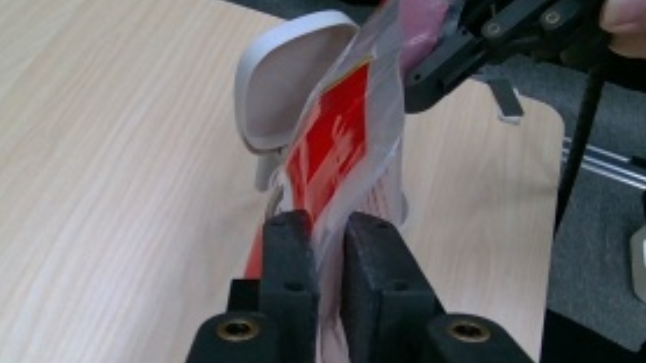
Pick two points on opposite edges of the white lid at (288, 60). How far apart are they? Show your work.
True size ≈ 7.2 cm
Opposite edges: (242, 135), (318, 13)
Size in pixels = √((318 - 242)² + (135 - 13)²) = 144 px
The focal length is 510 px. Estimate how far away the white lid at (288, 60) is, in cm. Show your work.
Distance = focal length × true size / size in pixels = 510 × 7.2 / 144 = 25.5 cm
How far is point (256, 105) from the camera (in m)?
0.27
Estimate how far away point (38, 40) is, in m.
0.46
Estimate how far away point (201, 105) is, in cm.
44.1
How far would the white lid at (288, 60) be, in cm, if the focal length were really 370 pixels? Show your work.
Distance = focal length × true size / size in pixels = 370 × 7.2 / 144 = 18.5 cm
